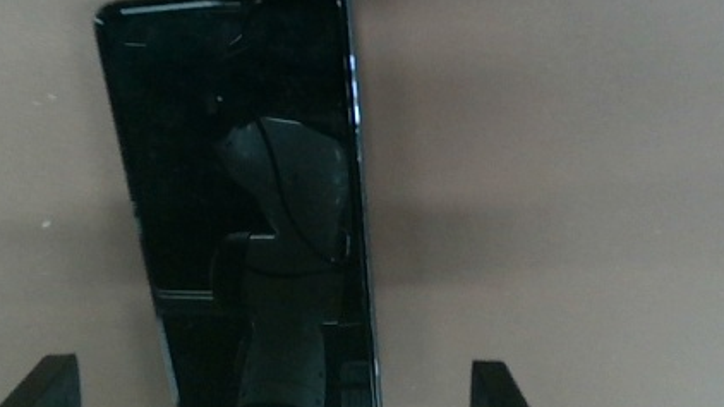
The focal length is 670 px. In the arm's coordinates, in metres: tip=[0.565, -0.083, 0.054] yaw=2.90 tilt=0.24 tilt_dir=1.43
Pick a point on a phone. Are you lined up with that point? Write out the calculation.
Phone: pixel (239, 208)
Going straight down, the gripper lands at: (285, 278)
Offset right in the picture ≈ -0.013 m
Offset up in the picture ≈ 0.024 m
Picture right, in the arm's axes = (cos(yaw), sin(yaw)) = (cos(2.90), sin(2.90)) = (-0.971, 0.239)
Picture up, in the arm's axes = (-sin(yaw), cos(yaw)) = (-0.239, -0.971)
Move = offset right × picture right + offset up × picture up = -0.013 × (-0.971, 0.239) + 0.024 × (-0.239, -0.971) = (0.007, -0.026) m
Target = tip + move = (0.565, -0.083) + (0.007, -0.026) = (0.572, -0.109) m
Length of the move = √(0.007² + (-0.026)²) = 0.027 m
Lined up (within 0.02 m)? 0.027 ≥ 0.02, so no
